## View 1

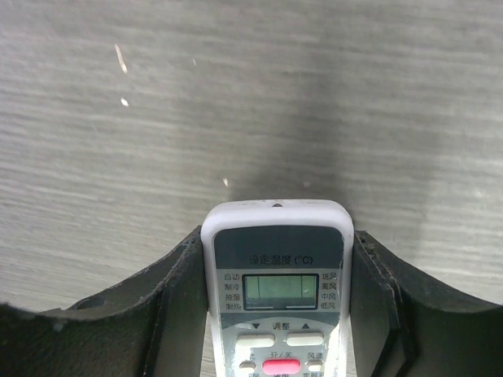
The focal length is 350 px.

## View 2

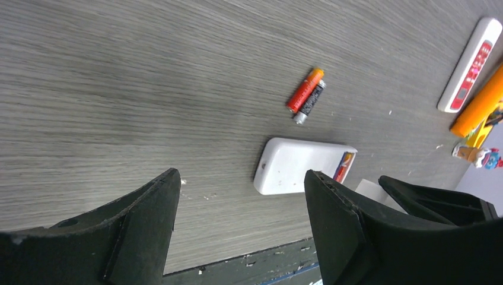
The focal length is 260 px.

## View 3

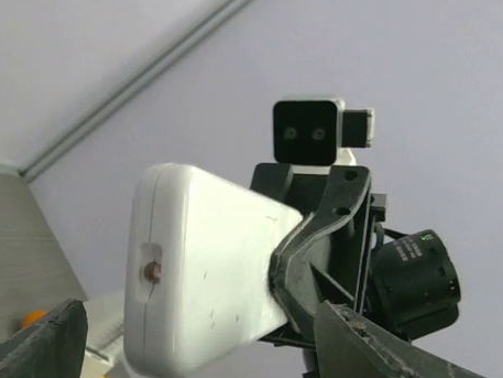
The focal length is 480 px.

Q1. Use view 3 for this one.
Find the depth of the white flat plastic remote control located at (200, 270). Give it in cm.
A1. 12.1 cm

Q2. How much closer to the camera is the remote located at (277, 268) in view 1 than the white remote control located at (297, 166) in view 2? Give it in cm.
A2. 12.1 cm

